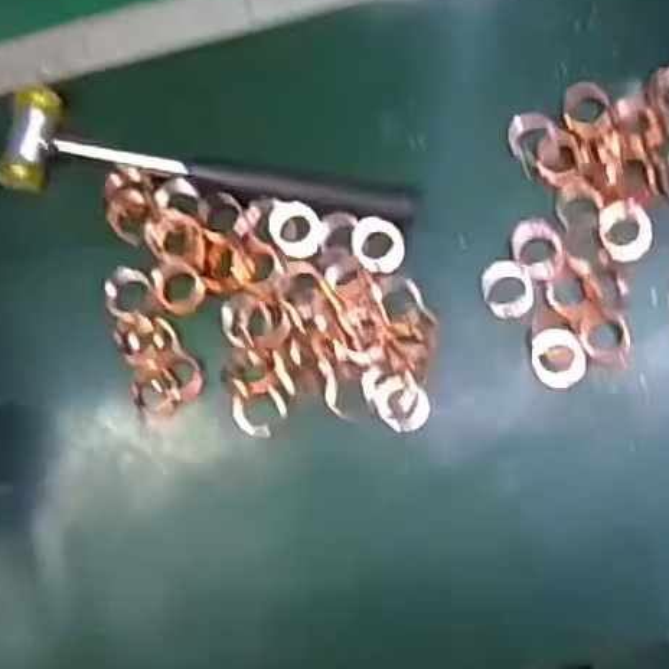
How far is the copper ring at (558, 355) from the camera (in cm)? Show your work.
Opposite edges: (558, 327), (558, 391)
Actual size ≈ 3.6 cm
Size in pixels = 391 − 327 = 64 px
Focal length ≈ 890 px
Depth = focal length × actual size / size in pixels = 890 × 3.6 / 64 = 50.1 cm
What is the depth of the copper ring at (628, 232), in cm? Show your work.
Opposite edges: (624, 200), (624, 265)
Actual size ≈ 3.7 cm
Size in pixels = 265 − 200 = 65 px
Depth = focal length × actual size / size in pixels = 890 × 3.7 / 65 = 50.7 cm
